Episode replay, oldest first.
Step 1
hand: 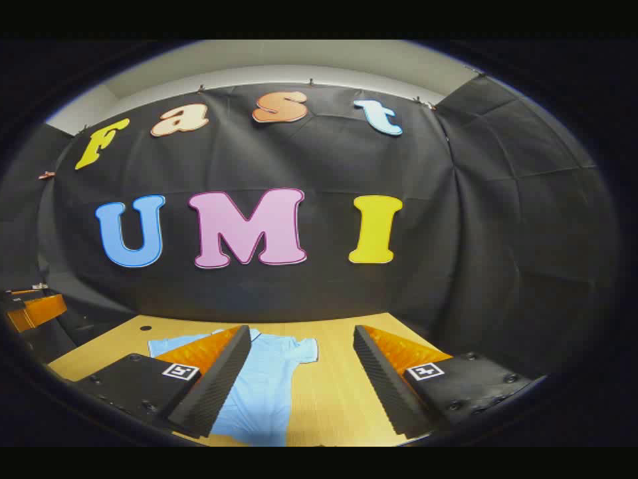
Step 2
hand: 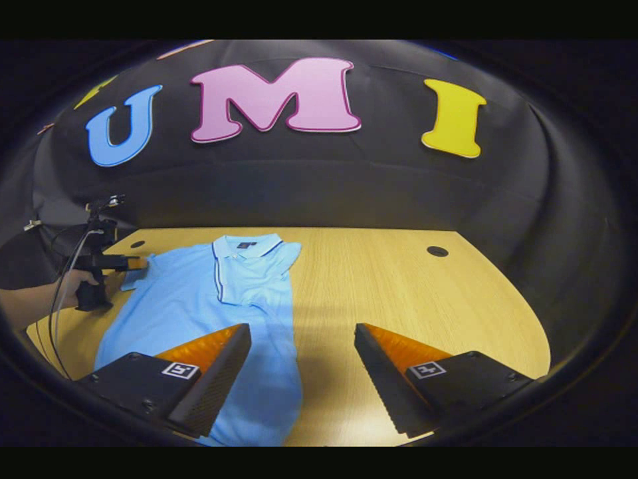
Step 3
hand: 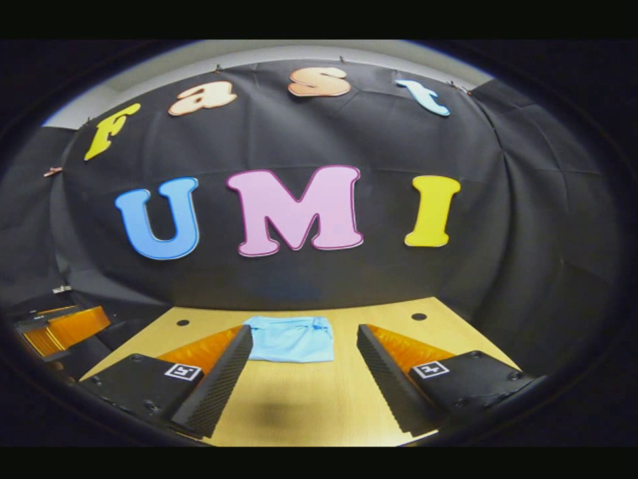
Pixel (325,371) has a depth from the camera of 40.8 centimetres.
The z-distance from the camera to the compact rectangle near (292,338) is 56.0 centimetres.
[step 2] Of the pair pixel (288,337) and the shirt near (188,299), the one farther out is the shirt near (188,299).
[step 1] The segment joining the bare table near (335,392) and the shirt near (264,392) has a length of 16.6 centimetres.
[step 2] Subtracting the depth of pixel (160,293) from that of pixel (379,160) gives 14.6 centimetres.
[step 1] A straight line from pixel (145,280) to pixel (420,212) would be 112.7 centimetres long.
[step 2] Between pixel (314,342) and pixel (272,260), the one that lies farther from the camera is pixel (272,260).
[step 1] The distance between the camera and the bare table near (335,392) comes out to 32.1 centimetres.
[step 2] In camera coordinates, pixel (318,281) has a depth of 35.8 centimetres.
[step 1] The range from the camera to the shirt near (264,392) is 31.0 centimetres.
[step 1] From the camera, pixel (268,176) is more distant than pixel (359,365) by 12.7 centimetres.
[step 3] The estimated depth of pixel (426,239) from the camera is 61.7 centimetres.
